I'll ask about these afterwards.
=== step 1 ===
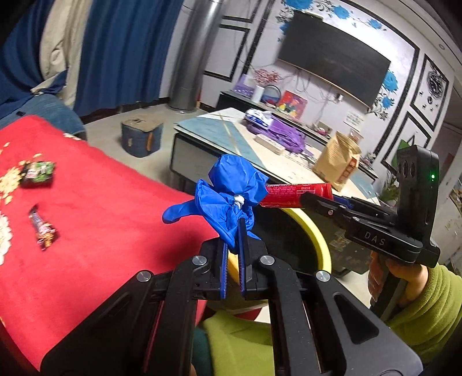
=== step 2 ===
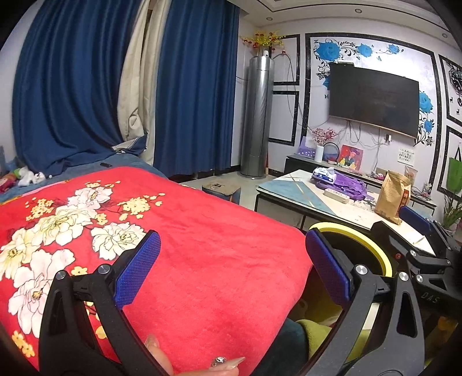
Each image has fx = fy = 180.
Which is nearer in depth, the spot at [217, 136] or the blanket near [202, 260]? blanket near [202, 260]
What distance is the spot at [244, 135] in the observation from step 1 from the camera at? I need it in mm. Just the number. 910
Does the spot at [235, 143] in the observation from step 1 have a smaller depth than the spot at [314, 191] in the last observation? Yes.
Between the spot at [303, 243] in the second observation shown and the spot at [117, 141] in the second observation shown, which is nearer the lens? spot at [303, 243] in the second observation shown
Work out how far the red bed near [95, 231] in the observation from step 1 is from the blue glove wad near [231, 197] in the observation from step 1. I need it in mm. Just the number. 165
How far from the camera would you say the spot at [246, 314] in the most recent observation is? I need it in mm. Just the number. 159
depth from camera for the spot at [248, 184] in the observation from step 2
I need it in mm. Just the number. 2300
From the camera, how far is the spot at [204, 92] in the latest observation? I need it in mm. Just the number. 1936
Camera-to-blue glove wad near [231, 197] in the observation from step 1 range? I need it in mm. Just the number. 118
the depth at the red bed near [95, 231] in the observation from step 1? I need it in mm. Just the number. 154
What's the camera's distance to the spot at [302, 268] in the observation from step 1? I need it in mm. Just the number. 371
